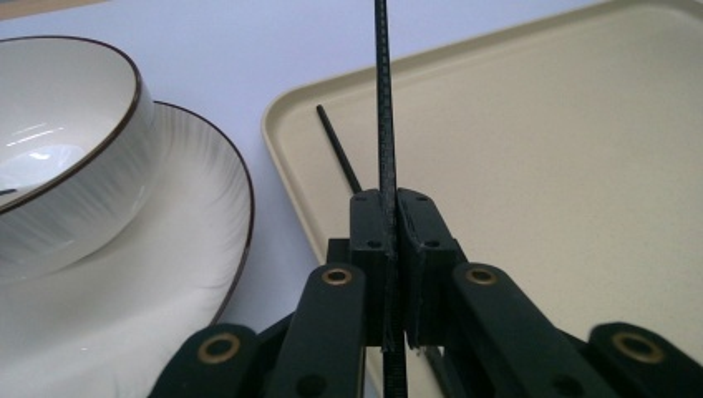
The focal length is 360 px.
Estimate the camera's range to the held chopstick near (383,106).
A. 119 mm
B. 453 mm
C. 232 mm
A
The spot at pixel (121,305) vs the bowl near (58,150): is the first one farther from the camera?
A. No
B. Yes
A
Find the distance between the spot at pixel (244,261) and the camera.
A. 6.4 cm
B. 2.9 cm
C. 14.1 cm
C
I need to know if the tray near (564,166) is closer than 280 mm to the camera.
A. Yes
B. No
A
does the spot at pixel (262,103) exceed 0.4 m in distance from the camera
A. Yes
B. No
B
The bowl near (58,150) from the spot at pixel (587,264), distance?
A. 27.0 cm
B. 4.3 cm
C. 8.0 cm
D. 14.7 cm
A
